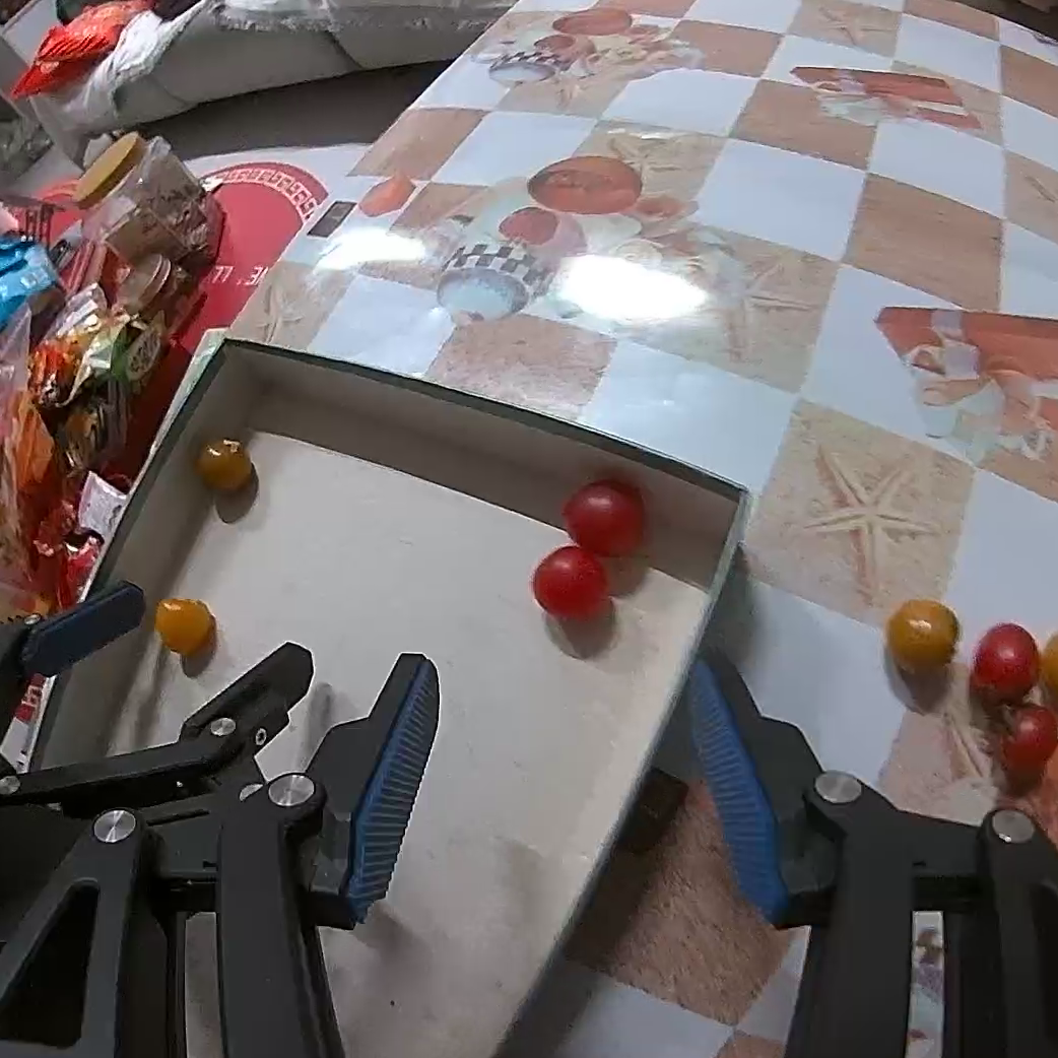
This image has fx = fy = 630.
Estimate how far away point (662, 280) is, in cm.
22.2
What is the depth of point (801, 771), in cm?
8.4
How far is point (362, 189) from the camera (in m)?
0.287
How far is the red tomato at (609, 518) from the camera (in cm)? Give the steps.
Physical span ≈ 2.3 cm
Endpoints: (563, 518), (644, 518)
Span in pixels = 644 - 563 = 81 px
Distance = focal length × physical span / span in pixels = 630 × 2.3 / 81 = 17.9 cm
